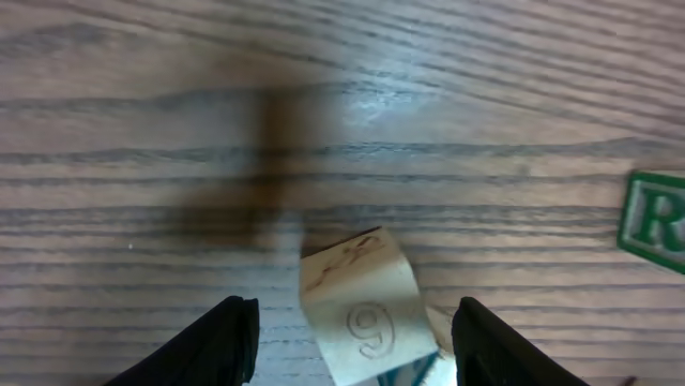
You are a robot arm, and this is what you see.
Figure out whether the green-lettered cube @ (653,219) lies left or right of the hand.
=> Right
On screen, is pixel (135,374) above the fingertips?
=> No
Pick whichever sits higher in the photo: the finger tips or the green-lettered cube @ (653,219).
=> The green-lettered cube @ (653,219)
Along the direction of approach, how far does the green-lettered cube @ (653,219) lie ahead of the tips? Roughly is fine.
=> 0.03 m
